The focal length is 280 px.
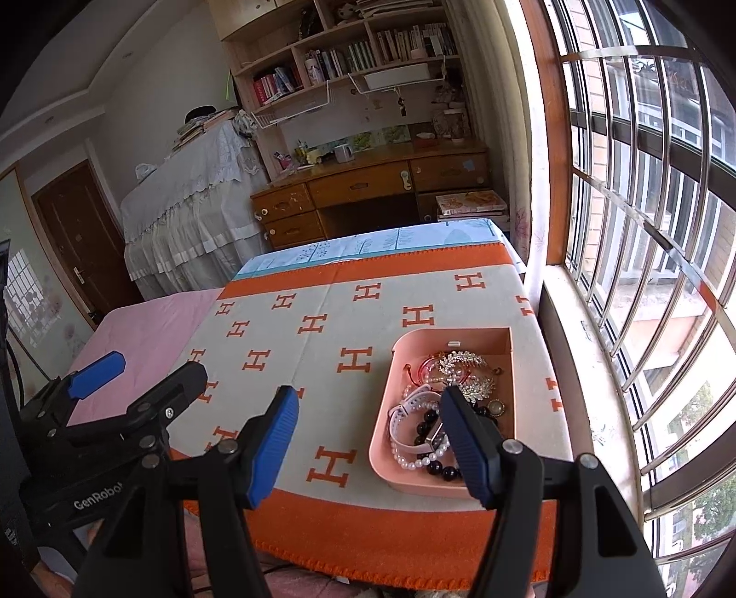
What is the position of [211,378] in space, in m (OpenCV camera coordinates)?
(-0.272, 0.106, 0.425)

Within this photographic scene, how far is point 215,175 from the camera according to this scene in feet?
4.14

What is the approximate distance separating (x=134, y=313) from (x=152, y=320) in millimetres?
358

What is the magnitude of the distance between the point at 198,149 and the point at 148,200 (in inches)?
26.07

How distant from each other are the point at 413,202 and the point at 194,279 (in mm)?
1444

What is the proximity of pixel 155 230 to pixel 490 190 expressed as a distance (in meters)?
2.08

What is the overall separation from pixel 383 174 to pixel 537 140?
2.388ft

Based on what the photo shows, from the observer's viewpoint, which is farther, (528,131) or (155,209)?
(155,209)

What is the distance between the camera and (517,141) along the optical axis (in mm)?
560

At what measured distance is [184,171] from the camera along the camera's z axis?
1.32 m

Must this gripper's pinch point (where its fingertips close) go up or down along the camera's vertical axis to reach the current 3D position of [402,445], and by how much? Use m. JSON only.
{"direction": "down", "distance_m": 0.082}

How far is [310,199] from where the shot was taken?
127.0 cm

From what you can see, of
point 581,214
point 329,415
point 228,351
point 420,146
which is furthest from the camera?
point 420,146

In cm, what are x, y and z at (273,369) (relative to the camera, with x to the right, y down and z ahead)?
(-14.3, 7.9, 40.2)

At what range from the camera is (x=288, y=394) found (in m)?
0.11

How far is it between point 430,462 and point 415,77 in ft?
4.73

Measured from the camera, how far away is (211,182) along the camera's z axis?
1.28 meters

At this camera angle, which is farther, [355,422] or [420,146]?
[420,146]

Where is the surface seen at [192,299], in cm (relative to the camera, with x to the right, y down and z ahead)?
(-72.3, -7.1, 98.6)

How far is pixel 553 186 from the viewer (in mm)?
725

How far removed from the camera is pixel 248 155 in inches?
52.57

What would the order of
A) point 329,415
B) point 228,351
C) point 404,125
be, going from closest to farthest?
point 329,415, point 228,351, point 404,125

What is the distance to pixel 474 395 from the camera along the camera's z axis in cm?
26.9

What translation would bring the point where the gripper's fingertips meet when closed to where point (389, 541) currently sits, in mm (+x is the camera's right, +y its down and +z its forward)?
(17, 167, 66)

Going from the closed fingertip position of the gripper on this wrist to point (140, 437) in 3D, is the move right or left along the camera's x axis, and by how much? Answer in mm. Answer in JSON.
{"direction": "left", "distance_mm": 89}

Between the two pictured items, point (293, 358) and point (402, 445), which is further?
point (293, 358)

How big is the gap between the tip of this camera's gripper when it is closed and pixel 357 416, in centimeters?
19.7
